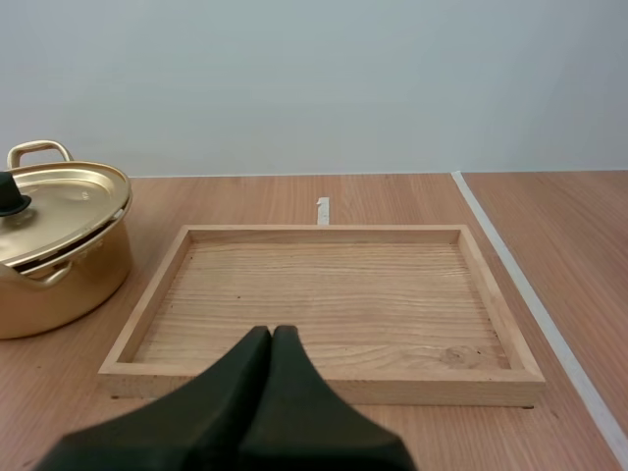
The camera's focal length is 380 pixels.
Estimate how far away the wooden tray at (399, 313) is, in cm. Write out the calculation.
Real span ~ 25.9 cm
Opposite edges: (133, 311), (512, 316)
Span in the image = sqrt((512 - 133)**2 + (316 - 311)**2) = 379 px
Distance = focal length * real span / span in the image = 380 * 25.9 / 379 = 26.0 cm
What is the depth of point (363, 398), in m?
0.226
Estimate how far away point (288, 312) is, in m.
0.281
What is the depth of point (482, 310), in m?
0.277
